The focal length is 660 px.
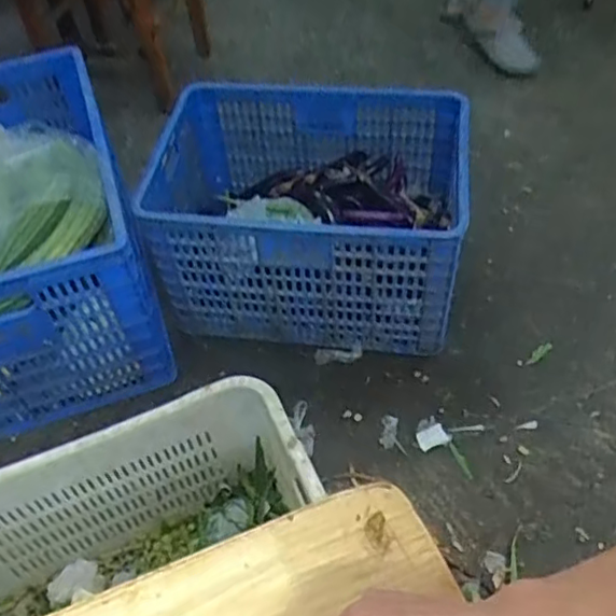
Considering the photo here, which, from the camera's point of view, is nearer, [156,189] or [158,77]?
[156,189]

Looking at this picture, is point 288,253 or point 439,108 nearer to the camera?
point 288,253

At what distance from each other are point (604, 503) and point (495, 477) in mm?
186

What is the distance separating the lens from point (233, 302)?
134.1 cm

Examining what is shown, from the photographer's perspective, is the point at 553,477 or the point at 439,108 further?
the point at 439,108

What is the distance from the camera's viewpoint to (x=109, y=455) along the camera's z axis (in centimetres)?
99.1

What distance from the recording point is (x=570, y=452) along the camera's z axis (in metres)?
1.21

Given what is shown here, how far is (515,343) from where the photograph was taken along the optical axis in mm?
1403

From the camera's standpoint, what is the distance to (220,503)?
1085 millimetres

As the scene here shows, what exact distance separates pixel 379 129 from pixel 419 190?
6.99 inches

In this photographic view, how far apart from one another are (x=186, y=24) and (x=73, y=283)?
47.85 inches

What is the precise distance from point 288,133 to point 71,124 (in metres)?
0.49

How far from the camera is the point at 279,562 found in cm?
38.4

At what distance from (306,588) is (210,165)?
1320 millimetres

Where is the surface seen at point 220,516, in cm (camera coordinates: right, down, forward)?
(-13.8, 32.8, 103.3)

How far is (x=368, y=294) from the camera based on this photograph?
4.150 feet

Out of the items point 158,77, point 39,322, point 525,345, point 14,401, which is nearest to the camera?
point 39,322

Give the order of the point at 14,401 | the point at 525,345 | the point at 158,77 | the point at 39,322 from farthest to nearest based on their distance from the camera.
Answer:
the point at 158,77 > the point at 525,345 > the point at 14,401 > the point at 39,322

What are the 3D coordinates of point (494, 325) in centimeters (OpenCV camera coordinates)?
(40.9, 3.9, 143.7)

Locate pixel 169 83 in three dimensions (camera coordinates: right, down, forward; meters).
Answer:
(-0.407, -0.660, 1.931)

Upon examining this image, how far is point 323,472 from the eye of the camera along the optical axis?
125.7 cm

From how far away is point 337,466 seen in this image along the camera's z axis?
1.25 meters

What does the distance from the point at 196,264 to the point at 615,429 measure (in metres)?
0.86
